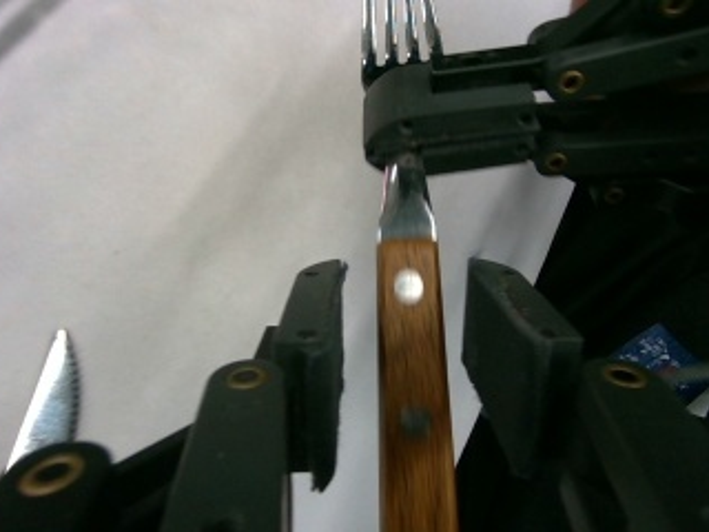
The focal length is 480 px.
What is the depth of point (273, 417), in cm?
6.2
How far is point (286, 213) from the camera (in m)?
0.185
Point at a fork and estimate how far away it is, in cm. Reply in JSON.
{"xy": [406, 333], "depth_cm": 9.9}
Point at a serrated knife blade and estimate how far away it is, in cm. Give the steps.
Location: (49, 400)
Opposite edges: (33, 398), (78, 415)
Size in pixels = sqrt((78 - 33)^2 + (415 - 398)^2) = 48 px
Actual size: about 1.5 cm
Depth = focal length * actual size / size in pixels = 480 * 1.5 / 48 = 15.0 cm
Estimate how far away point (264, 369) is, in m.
0.072
